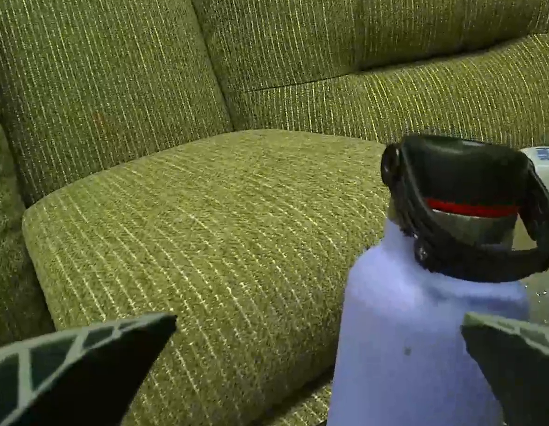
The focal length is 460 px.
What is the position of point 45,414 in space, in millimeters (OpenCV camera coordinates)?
(-38, 33, 73)

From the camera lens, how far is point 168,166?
1.382 ft

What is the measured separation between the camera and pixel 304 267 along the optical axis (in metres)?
0.263

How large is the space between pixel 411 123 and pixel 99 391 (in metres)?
0.592

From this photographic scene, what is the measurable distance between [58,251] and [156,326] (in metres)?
0.244

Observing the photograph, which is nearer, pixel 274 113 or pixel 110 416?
pixel 110 416

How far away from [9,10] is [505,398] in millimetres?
639

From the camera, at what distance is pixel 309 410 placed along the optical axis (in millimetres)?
257

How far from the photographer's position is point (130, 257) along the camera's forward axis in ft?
0.897

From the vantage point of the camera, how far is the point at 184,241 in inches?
11.00

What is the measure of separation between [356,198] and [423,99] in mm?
378

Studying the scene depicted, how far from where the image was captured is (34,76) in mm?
536

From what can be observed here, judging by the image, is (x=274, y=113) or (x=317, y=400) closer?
(x=317, y=400)

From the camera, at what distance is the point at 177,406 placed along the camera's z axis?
0.728 feet

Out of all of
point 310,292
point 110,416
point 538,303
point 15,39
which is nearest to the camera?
point 110,416

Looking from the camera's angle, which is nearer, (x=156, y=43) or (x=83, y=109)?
(x=83, y=109)

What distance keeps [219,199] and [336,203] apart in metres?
0.084

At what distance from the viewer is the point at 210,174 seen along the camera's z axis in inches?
14.80

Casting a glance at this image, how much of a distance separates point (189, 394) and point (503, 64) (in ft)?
2.117

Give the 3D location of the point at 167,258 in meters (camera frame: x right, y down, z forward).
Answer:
(-0.062, 0.026, 0.267)

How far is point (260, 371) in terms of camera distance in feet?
0.787

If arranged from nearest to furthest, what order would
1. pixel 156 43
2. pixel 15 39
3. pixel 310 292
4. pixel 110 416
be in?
pixel 110 416 → pixel 310 292 → pixel 15 39 → pixel 156 43

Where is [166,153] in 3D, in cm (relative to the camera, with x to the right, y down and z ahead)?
(-11.5, -6.3, 48.6)
